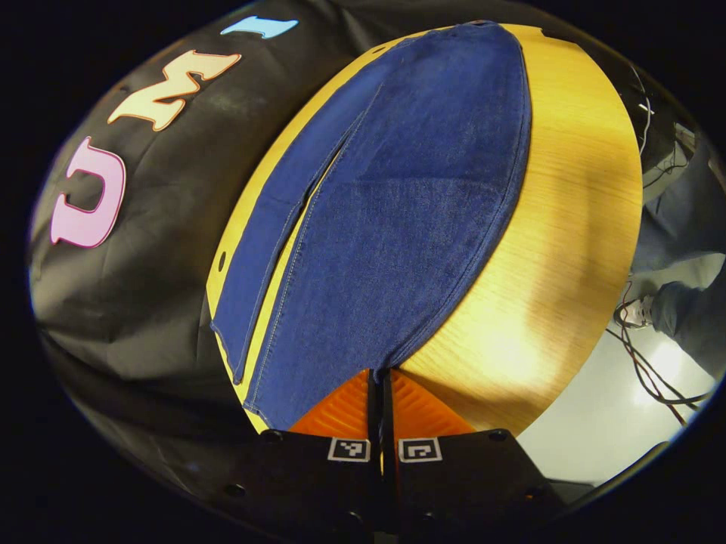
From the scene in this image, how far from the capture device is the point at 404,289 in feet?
0.494

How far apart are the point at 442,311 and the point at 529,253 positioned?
61 mm

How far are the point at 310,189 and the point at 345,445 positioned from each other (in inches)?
11.29

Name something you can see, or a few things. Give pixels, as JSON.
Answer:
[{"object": "wooden tabletop", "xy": [568, 227]}]

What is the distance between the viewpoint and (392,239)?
0.548 feet

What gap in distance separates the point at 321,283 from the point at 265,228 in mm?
194

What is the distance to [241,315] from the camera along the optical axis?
33.8cm

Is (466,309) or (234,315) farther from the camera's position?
(234,315)

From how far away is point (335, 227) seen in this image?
0.214 m

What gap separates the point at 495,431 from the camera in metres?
0.059

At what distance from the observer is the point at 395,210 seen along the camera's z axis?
171 millimetres

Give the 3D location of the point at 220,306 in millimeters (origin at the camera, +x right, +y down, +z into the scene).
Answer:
(-295, 77, 433)

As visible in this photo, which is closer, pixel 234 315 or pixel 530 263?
pixel 530 263

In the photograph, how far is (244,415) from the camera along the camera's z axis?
23.47 inches

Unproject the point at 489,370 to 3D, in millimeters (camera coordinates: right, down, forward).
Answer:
(65, 59, 104)

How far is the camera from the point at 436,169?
6.13 inches

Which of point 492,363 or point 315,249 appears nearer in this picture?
point 492,363

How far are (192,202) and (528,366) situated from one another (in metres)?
0.745
